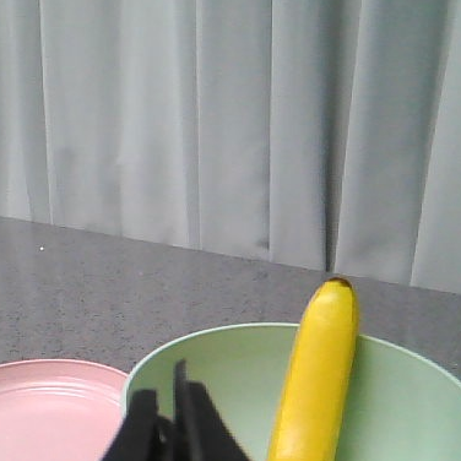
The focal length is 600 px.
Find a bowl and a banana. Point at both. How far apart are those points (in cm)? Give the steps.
Bowl: at (415, 434), depth ≈ 37.9 cm
Banana: at (303, 444), depth ≈ 36.4 cm
Difference across the image ≈ 7.3 cm
Depth difference = 37.9 - 36.4 = 1.5 cm
Total distance = sqrt(difference across the image^2 + depth difference^2) = sqrt(7.3^2 + 1.5^2) = 7.5 cm
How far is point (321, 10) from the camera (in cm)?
73.7
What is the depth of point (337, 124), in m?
0.788
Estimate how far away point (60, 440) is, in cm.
46.8
